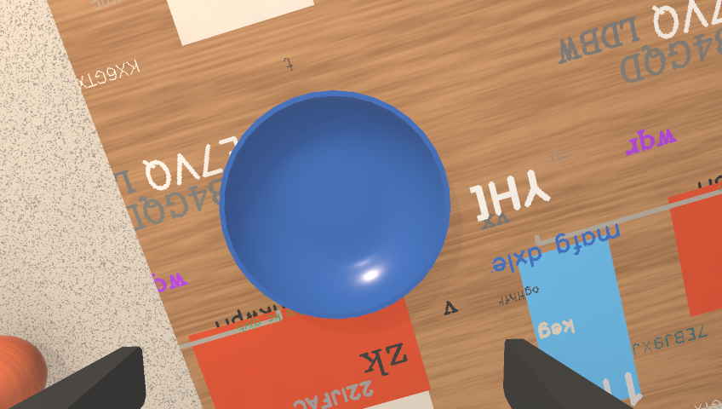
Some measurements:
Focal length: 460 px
Find the left/right offset of the spot at x=176, y=318 relative to the tips of the gripper.
Left 111 millimeters
Teleop here — fingers closer to the bowl at x=335, y=204 or the spot at x=194, y=134?
The bowl at x=335, y=204
How far apart are the jaw tips and the spot at x=510, y=148?
210 millimeters
Question for the scene: gripper goes 400 millimeters ahead in its facing direction — is the spot at x=176, y=318 still beyond it?
No
